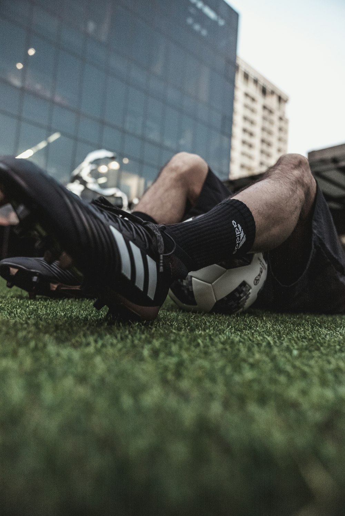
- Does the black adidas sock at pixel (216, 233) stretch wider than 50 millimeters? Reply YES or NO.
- YES
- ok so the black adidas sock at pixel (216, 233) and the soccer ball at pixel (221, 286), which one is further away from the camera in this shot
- the soccer ball
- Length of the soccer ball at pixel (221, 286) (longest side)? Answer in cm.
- approx. 21.6 centimeters
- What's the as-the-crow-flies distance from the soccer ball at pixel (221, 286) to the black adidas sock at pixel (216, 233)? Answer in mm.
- approx. 249 millimeters
